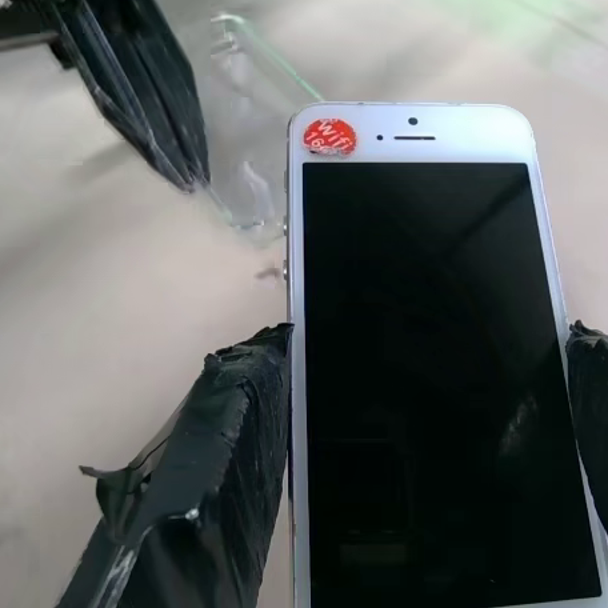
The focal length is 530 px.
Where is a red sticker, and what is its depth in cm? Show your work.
Position in the image: (326, 136)
Endpoints: (304, 137), (355, 137)
Span in the image = 355 − 304 = 51 px
Physical span ≈ 1.1 cm
Depth = focal length × physical span ÷ span in the image = 530 × 1.1 ÷ 51 = 11.4 cm
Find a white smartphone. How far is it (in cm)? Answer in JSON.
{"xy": [444, 516], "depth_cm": 8.8}
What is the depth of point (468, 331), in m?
0.10
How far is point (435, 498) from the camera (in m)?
0.09
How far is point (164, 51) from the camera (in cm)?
15.1
